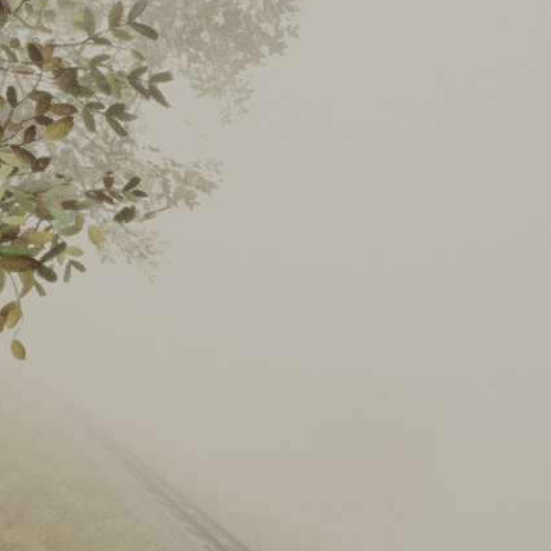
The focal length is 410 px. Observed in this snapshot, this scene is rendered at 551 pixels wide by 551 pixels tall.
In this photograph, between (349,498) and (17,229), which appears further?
(349,498)

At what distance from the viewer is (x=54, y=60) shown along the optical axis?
2.36 meters

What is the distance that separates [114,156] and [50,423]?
1801 centimetres

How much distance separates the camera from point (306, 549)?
2347cm

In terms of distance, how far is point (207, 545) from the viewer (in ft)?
36.3

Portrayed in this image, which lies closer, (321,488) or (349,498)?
(349,498)

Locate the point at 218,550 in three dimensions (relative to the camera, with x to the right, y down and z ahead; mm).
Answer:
(-1610, 7457, 11112)

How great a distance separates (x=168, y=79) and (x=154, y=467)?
26411 millimetres

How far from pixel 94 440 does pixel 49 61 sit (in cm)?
2235

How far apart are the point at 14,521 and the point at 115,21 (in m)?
8.89

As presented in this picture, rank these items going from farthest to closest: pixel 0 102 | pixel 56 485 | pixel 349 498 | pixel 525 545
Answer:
pixel 525 545 → pixel 349 498 → pixel 56 485 → pixel 0 102

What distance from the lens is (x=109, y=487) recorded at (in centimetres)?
1217

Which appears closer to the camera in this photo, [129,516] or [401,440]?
[129,516]

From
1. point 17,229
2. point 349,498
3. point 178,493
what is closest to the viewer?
point 17,229

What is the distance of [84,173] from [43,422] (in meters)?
16.9

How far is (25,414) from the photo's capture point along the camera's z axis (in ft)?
59.6

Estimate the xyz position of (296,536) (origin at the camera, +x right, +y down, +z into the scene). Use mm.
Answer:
(1120, 16481, 26363)

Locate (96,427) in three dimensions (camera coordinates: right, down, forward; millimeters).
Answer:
(-12299, 10325, 26965)

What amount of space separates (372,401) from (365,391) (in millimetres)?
1933

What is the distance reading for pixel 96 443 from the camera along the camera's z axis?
19984 mm

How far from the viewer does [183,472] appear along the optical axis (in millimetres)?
30489
